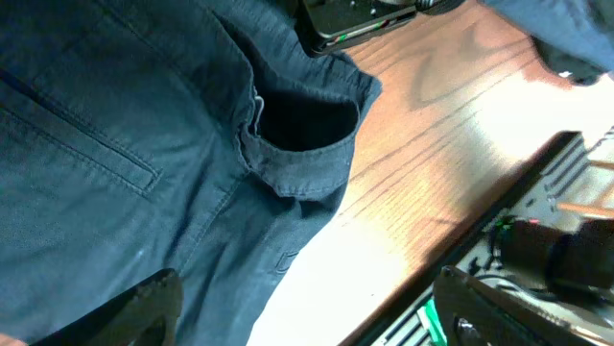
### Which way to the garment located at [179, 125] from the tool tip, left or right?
left

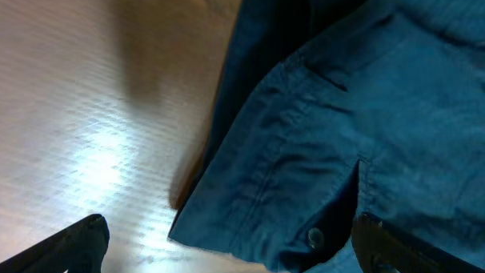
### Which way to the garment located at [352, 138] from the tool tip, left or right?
right

